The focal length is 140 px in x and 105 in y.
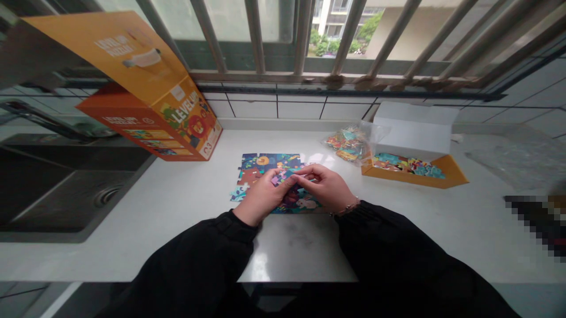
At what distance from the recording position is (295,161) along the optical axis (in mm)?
436

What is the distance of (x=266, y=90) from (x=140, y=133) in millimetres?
334

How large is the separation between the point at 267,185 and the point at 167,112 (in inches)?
10.80

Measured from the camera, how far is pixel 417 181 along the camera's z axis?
1.267 ft

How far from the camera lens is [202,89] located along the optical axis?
40.0cm

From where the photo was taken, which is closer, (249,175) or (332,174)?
(332,174)

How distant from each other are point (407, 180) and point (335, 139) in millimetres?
252

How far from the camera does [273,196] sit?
0.269 meters

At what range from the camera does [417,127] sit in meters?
0.423

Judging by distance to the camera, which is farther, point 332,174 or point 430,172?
point 430,172

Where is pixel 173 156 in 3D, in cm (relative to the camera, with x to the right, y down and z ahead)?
(-32.0, -1.0, 40.0)

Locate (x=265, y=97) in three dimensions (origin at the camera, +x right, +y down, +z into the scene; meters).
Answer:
(-0.065, -0.249, 0.427)

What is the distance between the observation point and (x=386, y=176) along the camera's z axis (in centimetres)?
39.1

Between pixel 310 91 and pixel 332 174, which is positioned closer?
pixel 332 174

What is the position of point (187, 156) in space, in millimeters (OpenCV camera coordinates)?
(-281, -11, 400)

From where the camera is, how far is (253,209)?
25.0cm

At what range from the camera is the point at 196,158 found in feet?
1.361

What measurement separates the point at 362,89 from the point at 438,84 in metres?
0.196

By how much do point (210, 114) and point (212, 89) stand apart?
0.301 ft

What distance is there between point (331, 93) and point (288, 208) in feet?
1.444

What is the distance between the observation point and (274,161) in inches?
17.10
